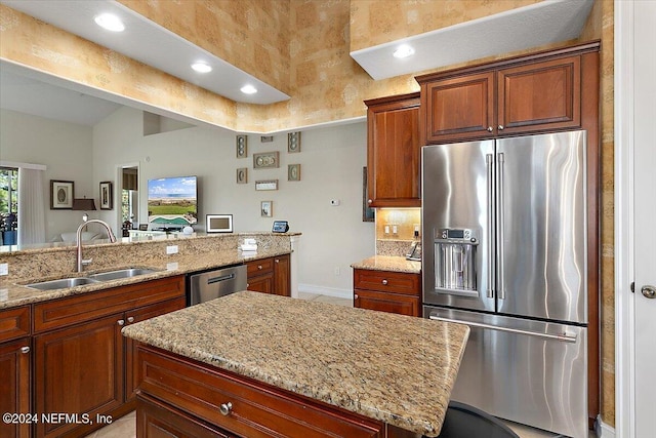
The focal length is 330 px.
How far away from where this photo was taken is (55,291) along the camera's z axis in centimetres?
182

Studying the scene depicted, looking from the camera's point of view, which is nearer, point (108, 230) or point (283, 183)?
point (108, 230)

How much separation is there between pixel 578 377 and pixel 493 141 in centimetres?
158

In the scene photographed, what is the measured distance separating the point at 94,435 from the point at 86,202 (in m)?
8.24

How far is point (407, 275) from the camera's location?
8.60ft

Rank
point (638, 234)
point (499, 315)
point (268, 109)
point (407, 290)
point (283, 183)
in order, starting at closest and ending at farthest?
point (638, 234) < point (499, 315) < point (407, 290) < point (268, 109) < point (283, 183)

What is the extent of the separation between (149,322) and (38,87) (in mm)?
8233

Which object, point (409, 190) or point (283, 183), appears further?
point (283, 183)

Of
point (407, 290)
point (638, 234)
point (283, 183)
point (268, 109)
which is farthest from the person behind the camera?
point (283, 183)

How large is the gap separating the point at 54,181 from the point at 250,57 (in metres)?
7.39

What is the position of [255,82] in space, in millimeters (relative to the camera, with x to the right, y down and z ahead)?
(-824, -1554, 3717)

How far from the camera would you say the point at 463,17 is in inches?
101

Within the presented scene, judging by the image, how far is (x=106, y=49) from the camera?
2.87 metres

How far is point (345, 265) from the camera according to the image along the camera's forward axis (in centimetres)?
518

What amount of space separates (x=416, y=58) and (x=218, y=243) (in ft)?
9.29

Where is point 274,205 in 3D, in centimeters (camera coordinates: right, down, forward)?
(-97, -24, 589)

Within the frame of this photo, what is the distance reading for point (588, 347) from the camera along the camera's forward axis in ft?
6.58

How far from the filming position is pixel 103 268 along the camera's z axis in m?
2.59

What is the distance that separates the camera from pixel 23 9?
91.3 inches

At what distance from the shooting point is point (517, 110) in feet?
7.26

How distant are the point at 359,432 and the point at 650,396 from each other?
1.87 meters

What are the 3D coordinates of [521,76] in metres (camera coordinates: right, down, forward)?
(1.31, -0.96, 2.21)

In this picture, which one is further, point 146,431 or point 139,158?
point 139,158
